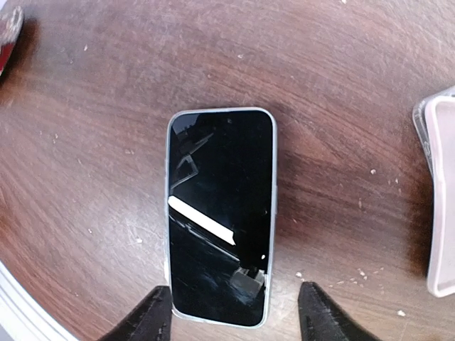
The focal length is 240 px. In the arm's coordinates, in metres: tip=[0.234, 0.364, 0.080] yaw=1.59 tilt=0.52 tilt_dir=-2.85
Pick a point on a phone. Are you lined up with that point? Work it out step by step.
Phone: at (222, 158)
Going straight down, the gripper lands at: (248, 261)
Gap right in the picture ≈ -0.015 m
Gap up in the picture ≈ 0.067 m
Picture right, in the arm's axes = (cos(yaw), sin(yaw)) = (cos(1.59), sin(1.59)) = (-0.019, 1.000)
Picture up, in the arm's axes = (-sin(yaw), cos(yaw)) = (-1.000, -0.019)
Move = gap right · picture right + gap up · picture up = -0.015 · (-0.019, 1.000) + 0.067 · (-1.000, -0.019) = (-0.067, -0.016) m
New position = tip + move = (0.234, 0.364) + (-0.067, -0.016) = (0.167, 0.348) m
Length of the move = √((-0.067)² + (-0.016)²) = 0.069 m
Lined up (within 0.02 m)? 0.069 ≥ 0.02, so no
